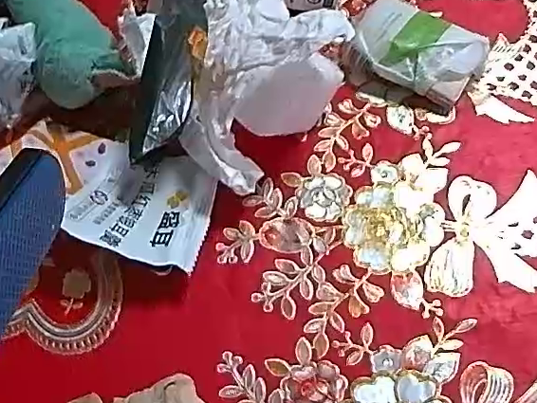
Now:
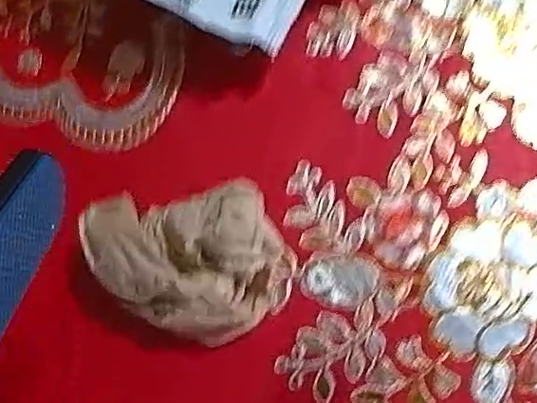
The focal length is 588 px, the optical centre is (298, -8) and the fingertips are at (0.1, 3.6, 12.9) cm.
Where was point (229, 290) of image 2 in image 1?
out of view
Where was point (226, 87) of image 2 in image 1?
[157, 300]
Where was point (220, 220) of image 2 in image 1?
out of view
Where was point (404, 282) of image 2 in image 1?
out of view
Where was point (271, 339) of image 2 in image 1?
out of view
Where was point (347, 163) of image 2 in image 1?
[261, 347]
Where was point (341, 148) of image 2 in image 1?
[254, 336]
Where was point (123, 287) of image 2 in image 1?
out of view
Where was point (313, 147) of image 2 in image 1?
[232, 339]
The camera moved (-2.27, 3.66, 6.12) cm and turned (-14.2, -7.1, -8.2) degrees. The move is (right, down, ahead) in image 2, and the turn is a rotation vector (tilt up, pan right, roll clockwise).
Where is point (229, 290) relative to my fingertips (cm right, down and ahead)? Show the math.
Same point in image 1: out of view, so can't triangulate
Depth by eye ≈ 15.9 cm
Right of the camera ≈ -2.1 cm
Down from the camera ≈ 8.9 cm
Offset = (right, down, depth) − fingertips = (-2.1, 8.9, 15.9) − (0.1, 3.6, 12.9) = (-2.2, 5.3, 3.0) cm
Between the fingers? no
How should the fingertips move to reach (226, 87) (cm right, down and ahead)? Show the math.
Same point in image 1: (157, 300)
Lens distortion: too large to triangulate
Depth by eye ≈ 23.2 cm
Right of the camera = (x − centre x) × depth ÷ focal length = (226 − 298) × 23.2 ÷ 588 = -2.8 cm
Down from the camera = (y − centre y) × depth ÷ focal length = (87 − (-8)) × 23.2 ÷ 588 = 3.7 cm
Offset = (right, down, depth) − fingertips = (-2.8, 3.7, 23.2) − (0.1, 3.6, 12.9) = (-2.9, 0.1, 10.3) cm
Between the fingers? no
